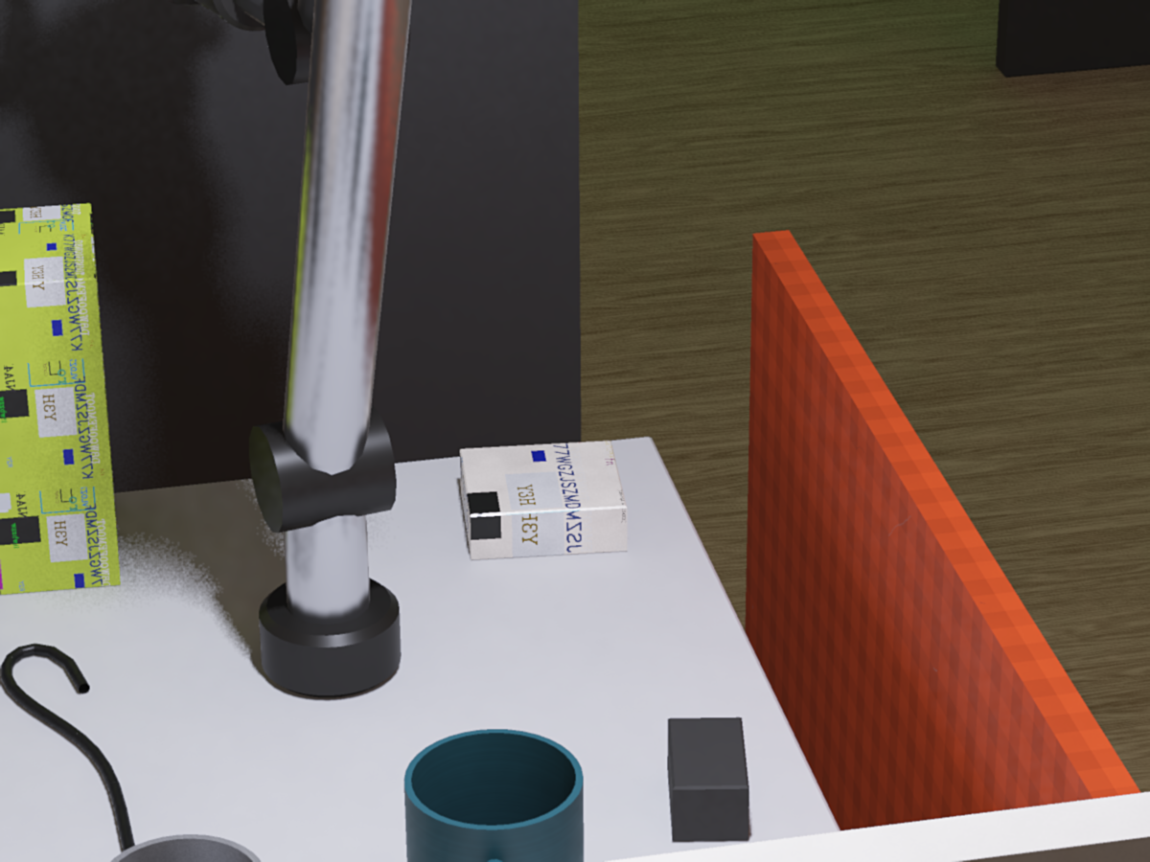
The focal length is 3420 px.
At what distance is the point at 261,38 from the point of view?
197.1cm

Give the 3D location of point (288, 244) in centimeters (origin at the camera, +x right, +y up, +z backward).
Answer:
(-17.0, 11.1, -203.6)

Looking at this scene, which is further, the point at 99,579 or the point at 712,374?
the point at 712,374

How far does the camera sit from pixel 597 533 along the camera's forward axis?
175.1 cm

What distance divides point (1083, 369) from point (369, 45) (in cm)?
225.2

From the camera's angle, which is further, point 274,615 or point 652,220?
point 652,220

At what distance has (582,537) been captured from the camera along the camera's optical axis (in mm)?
1751

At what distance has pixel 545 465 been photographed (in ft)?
5.855

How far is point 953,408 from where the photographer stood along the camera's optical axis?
11.468 feet

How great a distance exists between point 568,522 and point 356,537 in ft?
0.540

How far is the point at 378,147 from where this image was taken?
1.450 metres

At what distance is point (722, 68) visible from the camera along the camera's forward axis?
4.306 meters

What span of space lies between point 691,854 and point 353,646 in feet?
2.333

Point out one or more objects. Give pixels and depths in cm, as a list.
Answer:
- block [707, 779]: 152.2 cm

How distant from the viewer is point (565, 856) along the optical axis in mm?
1388

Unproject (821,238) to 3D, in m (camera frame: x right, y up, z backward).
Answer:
(0.279, 0.217, -3.858)

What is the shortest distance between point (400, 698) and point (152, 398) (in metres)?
0.484

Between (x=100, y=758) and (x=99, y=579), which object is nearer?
(x=100, y=758)
